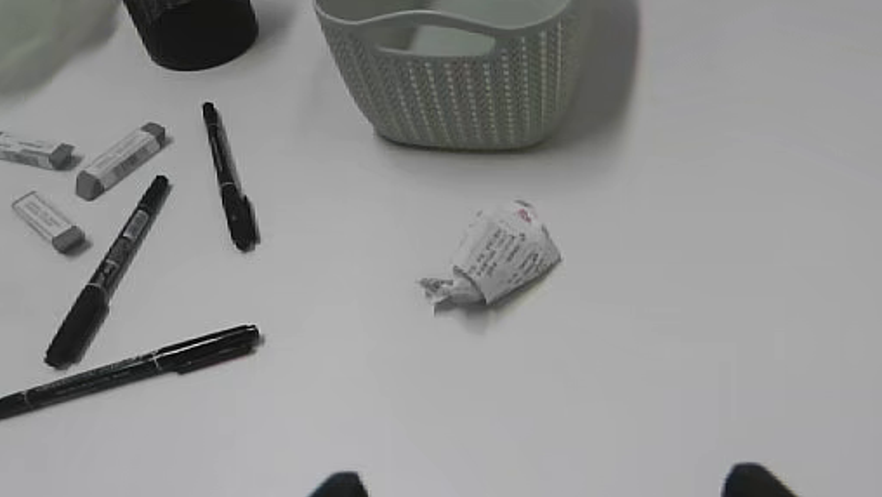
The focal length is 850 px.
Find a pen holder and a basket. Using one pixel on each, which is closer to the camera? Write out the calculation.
Pen holder: pixel (195, 16), depth: about 56.5 cm
Basket: pixel (454, 59), depth: about 45.5 cm
Comparison: 45.5 < 56.5
Closer: basket
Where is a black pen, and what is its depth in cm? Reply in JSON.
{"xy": [236, 207], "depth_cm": 48.5}
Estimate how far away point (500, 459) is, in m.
0.383
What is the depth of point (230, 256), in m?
0.472
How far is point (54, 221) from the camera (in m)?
0.483
